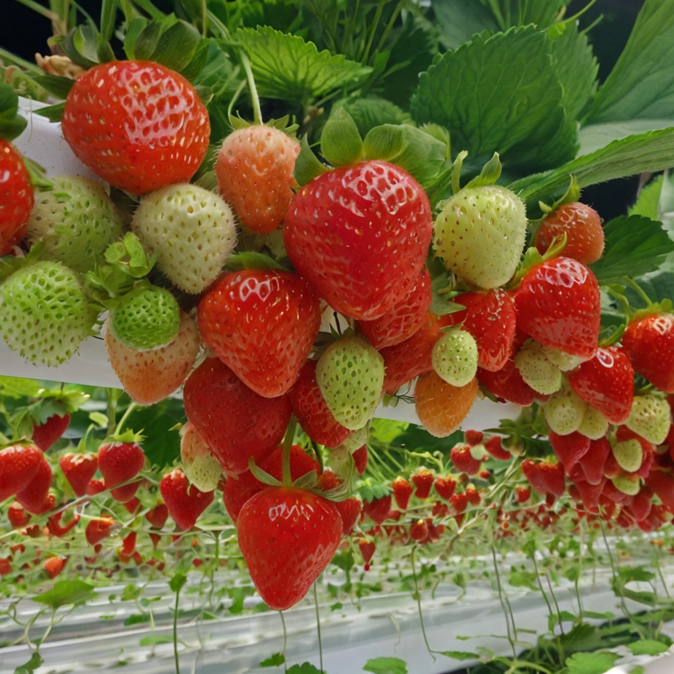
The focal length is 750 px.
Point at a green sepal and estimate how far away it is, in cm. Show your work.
Location: (341, 140)
Edge pixels: (338, 108), (343, 166)
Apparent span = sqrt((343 - 338)^2 + (166 - 108)^2) = 58 px
True span ≈ 1.7 cm
Distance from the camera = focal length * true span / apparent span = 750 * 1.7 / 58 = 22.0 cm
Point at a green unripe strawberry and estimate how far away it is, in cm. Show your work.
Location: (187, 233)
Edge pixels: (158, 189), (214, 280)
Apparent span = sqrt((214 - 158)^2 + (280 - 189)^2) = 107 px
True span ≈ 3.1 cm
Distance from the camera = focal length * true span / apparent span = 750 * 3.1 / 107 = 21.7 cm
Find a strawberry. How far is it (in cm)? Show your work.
Location: (361, 235)
Edge pixels: (349, 315), (370, 162)
Apparent span = sqrt((370 - 349)^2 + (315 - 162)^2) = 154 px
True span ≈ 4.6 cm
Distance from the camera = focal length * true span / apparent span = 750 * 4.6 / 154 = 22.4 cm
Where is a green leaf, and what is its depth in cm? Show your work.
Location: (295, 65)
Edge pixels: (233, 38), (357, 83)
Apparent span = sqrt((357 - 233)^2 + (83 - 38)^2) = 132 px
True span ≈ 5.9 cm
Distance from the camera = focal length * true span / apparent span = 750 * 5.9 / 132 = 33.5 cm
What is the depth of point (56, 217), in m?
0.21
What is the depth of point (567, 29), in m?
0.40
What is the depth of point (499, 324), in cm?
29.5
